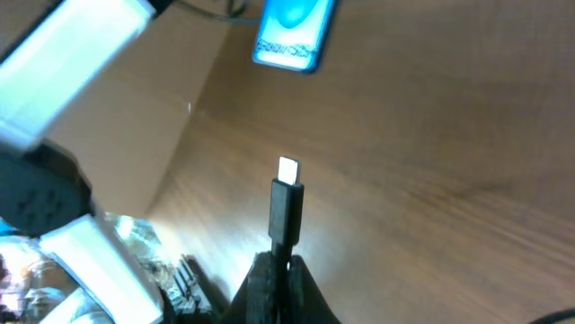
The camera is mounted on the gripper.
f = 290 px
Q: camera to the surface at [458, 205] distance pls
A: About 321 millimetres.
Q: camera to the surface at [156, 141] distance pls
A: About 903 millimetres.
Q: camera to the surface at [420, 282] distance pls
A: About 324 millimetres.
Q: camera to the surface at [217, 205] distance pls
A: About 669 millimetres.
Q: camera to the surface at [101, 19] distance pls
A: About 264 millimetres.
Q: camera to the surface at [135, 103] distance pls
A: About 839 millimetres.
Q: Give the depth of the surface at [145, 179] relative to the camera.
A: About 917 millimetres.
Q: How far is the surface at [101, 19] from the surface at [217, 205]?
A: About 466 millimetres.
